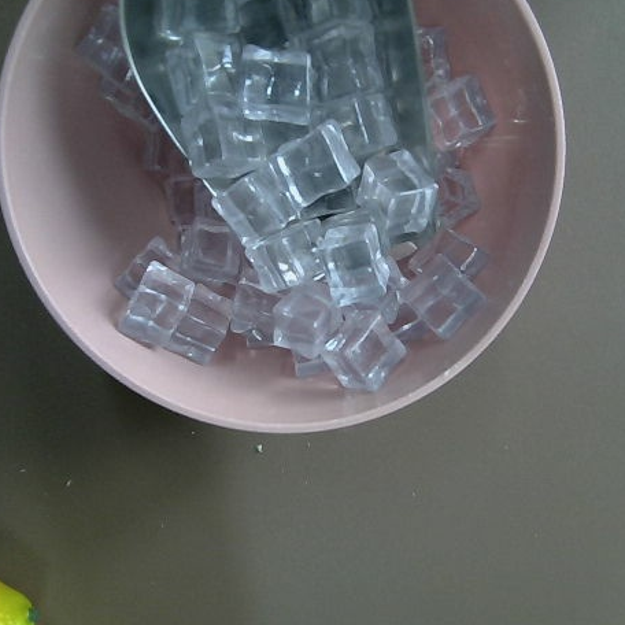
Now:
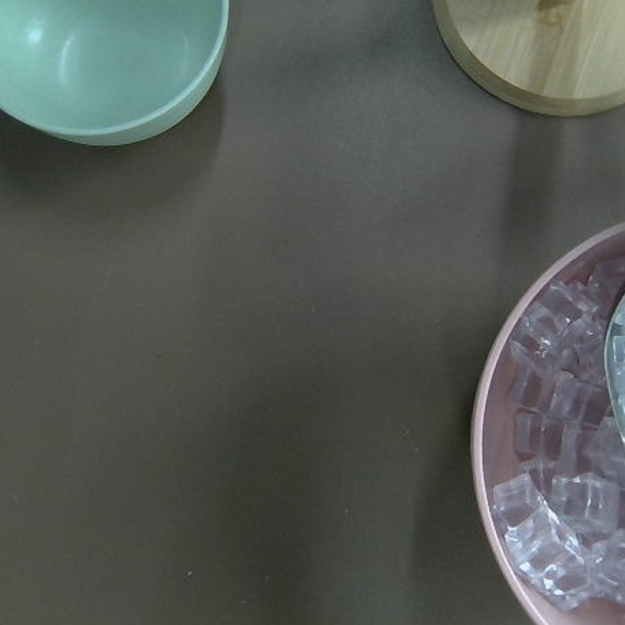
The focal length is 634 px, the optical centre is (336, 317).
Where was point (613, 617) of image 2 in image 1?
[270, 360]
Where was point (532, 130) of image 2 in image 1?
out of view
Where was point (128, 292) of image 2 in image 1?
out of view
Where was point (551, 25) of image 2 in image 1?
out of view
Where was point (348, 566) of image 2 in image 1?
[42, 380]
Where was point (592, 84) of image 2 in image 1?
out of view
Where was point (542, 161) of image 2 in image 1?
out of view
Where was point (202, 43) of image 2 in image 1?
out of view
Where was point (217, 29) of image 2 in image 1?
out of view
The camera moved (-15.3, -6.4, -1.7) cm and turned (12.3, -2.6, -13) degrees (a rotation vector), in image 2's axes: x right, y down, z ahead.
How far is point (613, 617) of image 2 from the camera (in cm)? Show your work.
Same point in image 1: (270, 360)
Lens distortion: small
With the camera's turn undone = (270, 360) rotated by (-12.3, 2.6, 13) degrees = (273, 486)
Disparity in x = 273 - 613 = -340 px
Pixels from centre = 273 - 336 = -63 px
Depth = (focal length * move right - pixels from centre * move ahead) / disparity = (634 * (-15.3) - (-63) * (-1.7)) / (-340) = (-9700.2 - 107.1) / (-340) = -9807.3 / (-340) = 28.8 cm
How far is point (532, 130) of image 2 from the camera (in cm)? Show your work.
Same point in image 1: out of view, so can't triangulate
Estimated depth ≈ 36.8 cm
